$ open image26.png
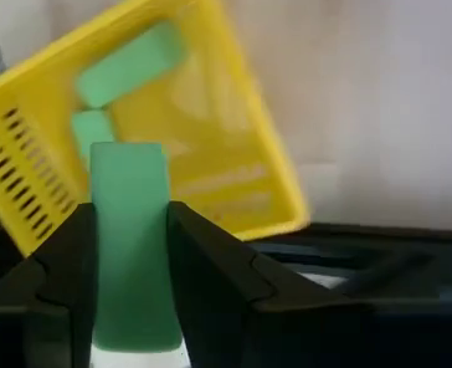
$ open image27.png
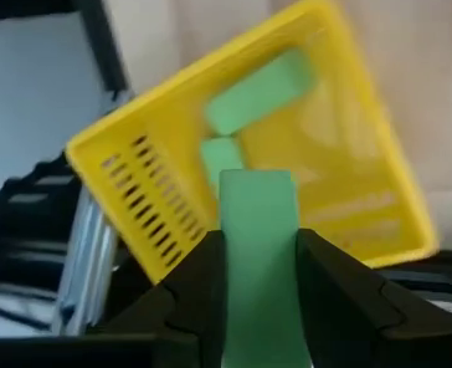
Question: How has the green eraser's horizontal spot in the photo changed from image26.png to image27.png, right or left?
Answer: right

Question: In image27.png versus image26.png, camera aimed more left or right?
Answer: left

